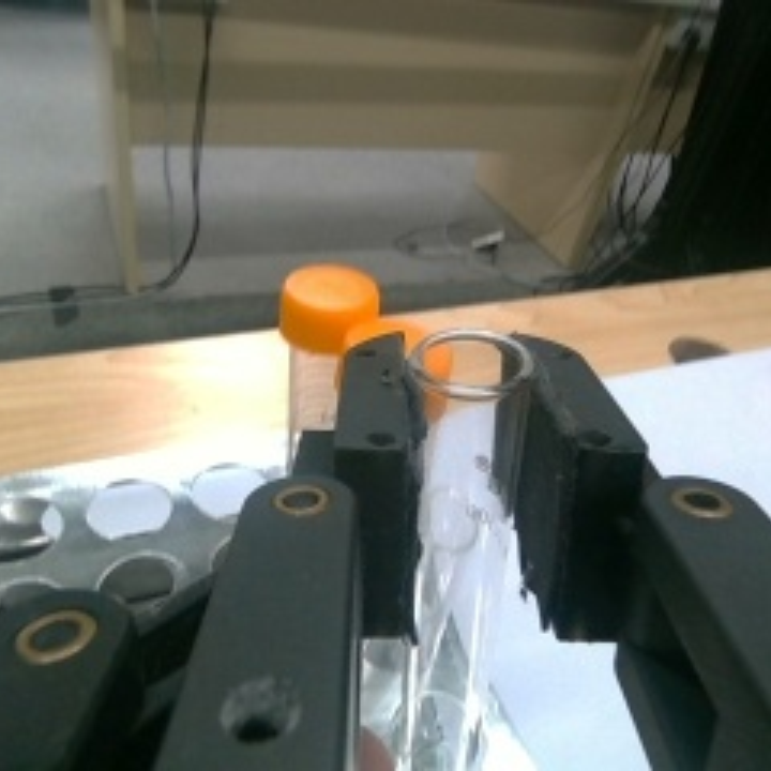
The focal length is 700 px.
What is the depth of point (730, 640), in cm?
5.5
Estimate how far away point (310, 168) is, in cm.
222.1
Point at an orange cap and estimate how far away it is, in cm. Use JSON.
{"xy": [332, 297], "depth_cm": 14.6}
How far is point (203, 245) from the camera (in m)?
1.758
